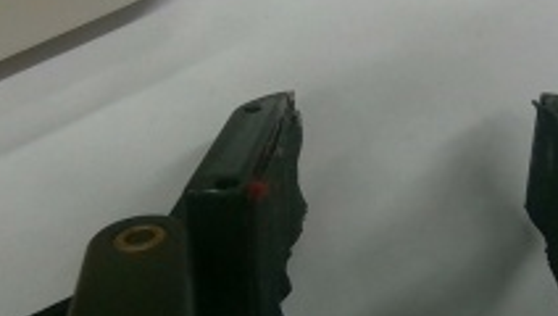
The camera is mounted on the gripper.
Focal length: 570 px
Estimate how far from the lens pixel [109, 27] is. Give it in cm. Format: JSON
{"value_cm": 13.6}

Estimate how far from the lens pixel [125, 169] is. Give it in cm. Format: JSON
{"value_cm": 12.3}

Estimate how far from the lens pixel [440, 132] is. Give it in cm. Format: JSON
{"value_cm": 11.6}

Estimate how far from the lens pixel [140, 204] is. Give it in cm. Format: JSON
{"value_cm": 12.0}

